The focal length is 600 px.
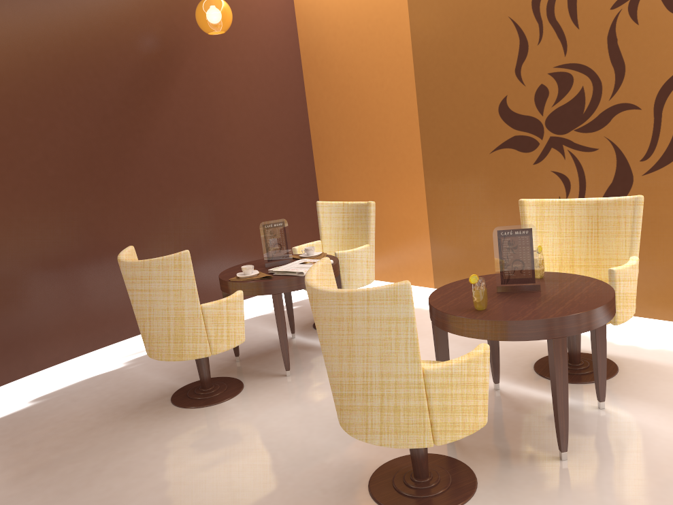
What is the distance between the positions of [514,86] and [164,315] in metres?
2.96

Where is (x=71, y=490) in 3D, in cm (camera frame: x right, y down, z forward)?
(-130, 117, 297)

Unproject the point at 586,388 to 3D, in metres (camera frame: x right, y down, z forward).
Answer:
(1.40, 0.76, 3.38)

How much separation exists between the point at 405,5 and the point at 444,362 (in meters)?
3.77

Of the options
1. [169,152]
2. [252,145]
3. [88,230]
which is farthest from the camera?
[252,145]

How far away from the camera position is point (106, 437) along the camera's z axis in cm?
351

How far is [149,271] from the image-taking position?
3.45 m

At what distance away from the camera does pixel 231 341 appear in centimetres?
370

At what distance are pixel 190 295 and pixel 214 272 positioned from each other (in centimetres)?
222

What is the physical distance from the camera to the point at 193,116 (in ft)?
17.9

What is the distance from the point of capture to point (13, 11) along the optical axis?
434 cm

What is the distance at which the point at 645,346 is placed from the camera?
12.7ft

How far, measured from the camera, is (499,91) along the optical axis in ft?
15.0

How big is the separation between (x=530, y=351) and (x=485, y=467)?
1.46 m

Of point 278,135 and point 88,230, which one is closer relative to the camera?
point 88,230

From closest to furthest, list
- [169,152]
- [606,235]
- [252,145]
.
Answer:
[606,235], [169,152], [252,145]

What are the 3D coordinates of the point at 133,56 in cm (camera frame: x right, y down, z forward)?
(-169, -164, 504)

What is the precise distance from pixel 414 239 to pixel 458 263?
0.53m

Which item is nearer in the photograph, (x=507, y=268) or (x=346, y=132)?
(x=507, y=268)

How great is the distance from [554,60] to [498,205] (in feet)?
3.77

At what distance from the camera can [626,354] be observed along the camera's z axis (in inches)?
148

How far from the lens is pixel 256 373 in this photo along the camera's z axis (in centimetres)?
422

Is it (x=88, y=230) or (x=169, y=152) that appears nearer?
(x=88, y=230)
